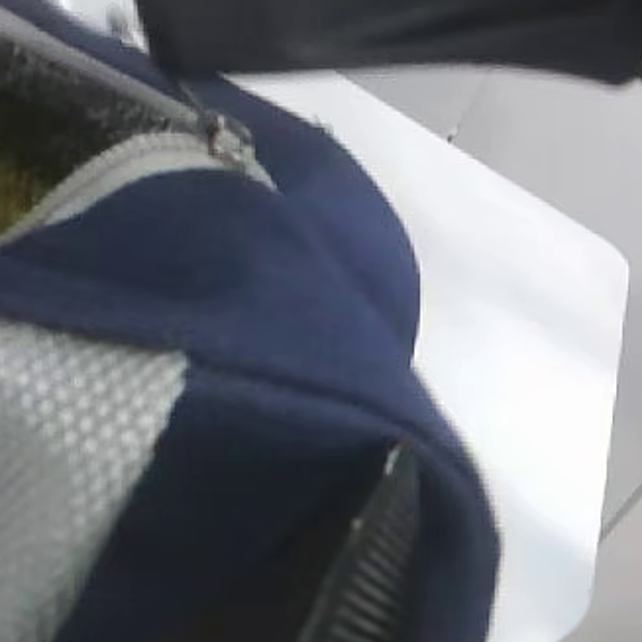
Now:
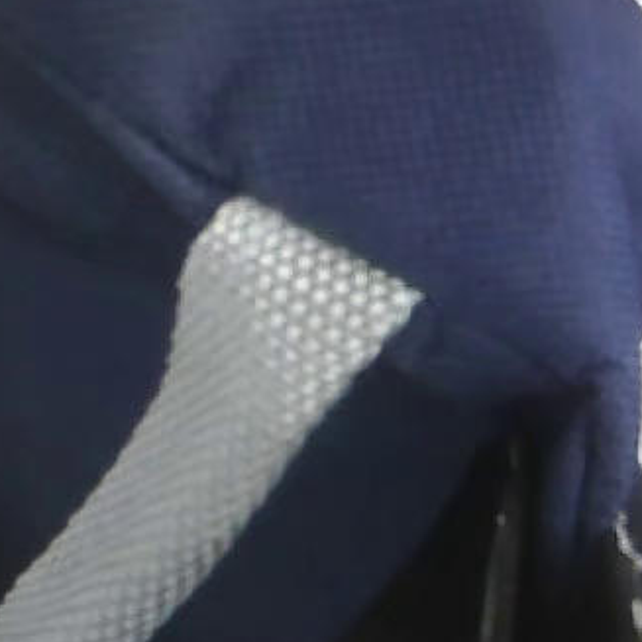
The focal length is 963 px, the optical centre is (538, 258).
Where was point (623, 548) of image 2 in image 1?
on the gripper
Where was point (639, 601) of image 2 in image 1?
on the gripper
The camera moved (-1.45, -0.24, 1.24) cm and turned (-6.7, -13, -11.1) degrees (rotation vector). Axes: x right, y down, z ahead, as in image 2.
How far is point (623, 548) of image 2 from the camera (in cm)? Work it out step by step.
Same point in image 1: it moves with the camera, so can't triangulate
Depth by eye: about 9.0 cm
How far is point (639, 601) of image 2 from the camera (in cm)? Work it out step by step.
Same point in image 1: it moves with the camera, so can't triangulate
Depth by eye: about 8.2 cm
